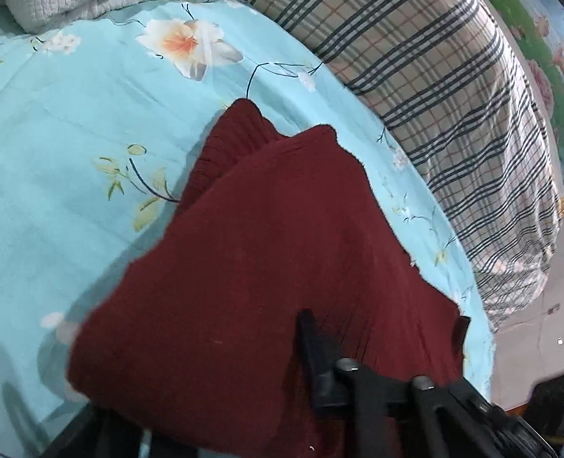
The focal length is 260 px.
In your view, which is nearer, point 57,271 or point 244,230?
point 57,271

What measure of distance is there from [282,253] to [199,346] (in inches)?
2.49

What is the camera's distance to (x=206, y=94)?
0.19 meters

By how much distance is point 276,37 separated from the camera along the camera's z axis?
0.28 m

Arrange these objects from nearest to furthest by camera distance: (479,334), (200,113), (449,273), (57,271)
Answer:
(57,271), (200,113), (449,273), (479,334)

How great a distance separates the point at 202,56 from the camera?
19.5 centimetres

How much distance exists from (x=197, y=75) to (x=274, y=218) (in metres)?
0.16

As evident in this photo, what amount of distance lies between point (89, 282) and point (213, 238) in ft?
0.18

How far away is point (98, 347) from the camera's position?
0.06m

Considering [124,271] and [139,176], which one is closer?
[124,271]

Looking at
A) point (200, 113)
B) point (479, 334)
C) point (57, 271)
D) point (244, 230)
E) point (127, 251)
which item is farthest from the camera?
point (479, 334)

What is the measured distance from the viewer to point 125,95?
0.13 metres

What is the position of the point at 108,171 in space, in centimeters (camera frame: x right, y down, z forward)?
(-8.4, -3.0, 10.2)

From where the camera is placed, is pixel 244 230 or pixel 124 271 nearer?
pixel 124 271

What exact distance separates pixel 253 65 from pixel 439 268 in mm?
432

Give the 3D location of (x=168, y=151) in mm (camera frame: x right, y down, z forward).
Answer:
(-65, -47, 134)

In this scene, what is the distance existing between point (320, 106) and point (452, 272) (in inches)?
16.29

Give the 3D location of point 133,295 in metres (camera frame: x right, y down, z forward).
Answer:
(-0.052, 0.022, 0.076)

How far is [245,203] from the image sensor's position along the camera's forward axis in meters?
0.13

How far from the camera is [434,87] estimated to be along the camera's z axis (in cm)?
30.9

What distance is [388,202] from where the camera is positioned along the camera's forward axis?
13.05 inches

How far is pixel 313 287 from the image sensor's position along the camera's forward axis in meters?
0.13

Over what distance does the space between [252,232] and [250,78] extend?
18.3 cm
